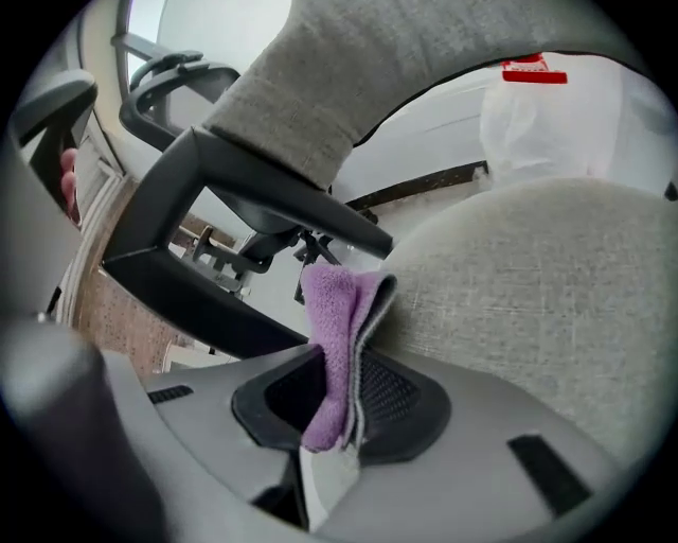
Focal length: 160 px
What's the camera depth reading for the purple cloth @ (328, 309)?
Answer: 9.7 cm
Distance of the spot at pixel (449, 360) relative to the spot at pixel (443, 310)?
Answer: 3.4 cm
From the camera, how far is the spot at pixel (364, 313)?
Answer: 10.0 cm
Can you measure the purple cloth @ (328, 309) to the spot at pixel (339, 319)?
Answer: 0.9 cm
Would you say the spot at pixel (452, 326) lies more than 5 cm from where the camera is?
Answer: yes
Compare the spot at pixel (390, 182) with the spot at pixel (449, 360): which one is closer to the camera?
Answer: the spot at pixel (449, 360)
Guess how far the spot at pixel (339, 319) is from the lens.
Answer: 9.6 cm
